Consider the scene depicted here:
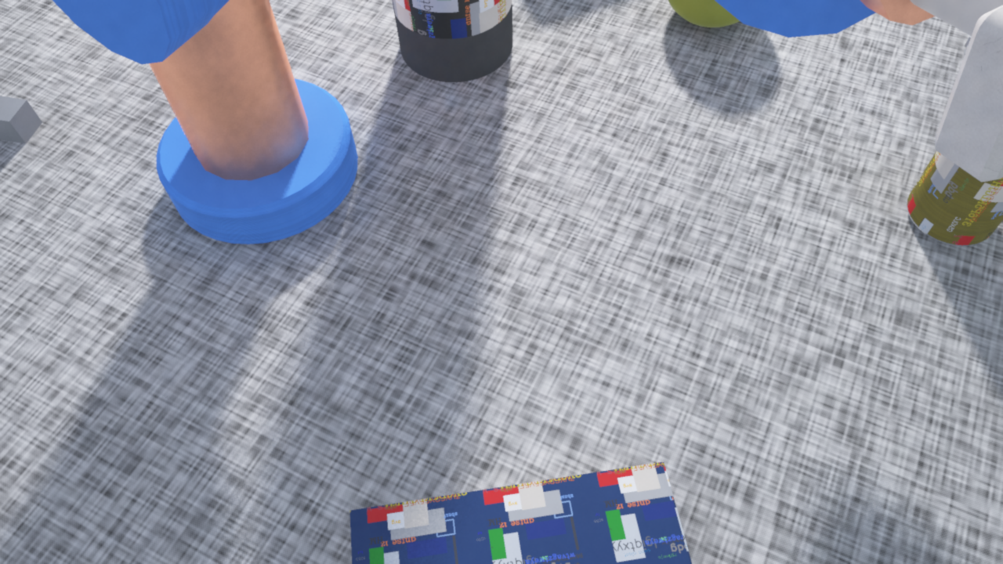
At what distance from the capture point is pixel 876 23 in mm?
609

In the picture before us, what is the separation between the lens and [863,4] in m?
0.331

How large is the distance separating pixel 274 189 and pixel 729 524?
0.326 meters

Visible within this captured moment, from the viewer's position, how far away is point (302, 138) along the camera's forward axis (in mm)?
499

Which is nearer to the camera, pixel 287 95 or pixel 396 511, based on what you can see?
pixel 396 511

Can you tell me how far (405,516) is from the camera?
377 mm

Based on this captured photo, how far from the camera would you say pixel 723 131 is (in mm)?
549

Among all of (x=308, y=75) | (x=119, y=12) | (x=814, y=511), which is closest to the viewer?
(x=119, y=12)

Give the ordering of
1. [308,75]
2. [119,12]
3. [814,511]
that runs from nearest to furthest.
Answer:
[119,12] < [814,511] < [308,75]

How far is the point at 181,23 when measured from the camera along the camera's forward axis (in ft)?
1.195

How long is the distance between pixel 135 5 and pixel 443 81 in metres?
0.263

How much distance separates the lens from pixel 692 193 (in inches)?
20.42

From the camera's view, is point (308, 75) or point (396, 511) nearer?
point (396, 511)

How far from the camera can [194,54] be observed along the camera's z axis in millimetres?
407

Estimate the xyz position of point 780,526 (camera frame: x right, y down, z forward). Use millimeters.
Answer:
(141, 124, 395)

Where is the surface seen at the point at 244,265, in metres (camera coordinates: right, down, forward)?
(-0.164, -0.011, 0.496)

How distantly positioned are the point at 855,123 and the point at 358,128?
13.86 inches

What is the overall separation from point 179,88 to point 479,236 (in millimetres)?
195

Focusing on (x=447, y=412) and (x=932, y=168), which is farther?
(x=932, y=168)

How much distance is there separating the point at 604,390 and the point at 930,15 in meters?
0.240

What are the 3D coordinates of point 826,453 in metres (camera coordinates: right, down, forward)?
(0.173, 0.092, 0.416)

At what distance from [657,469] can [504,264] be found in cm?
16.5

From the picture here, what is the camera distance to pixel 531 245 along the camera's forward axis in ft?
1.634
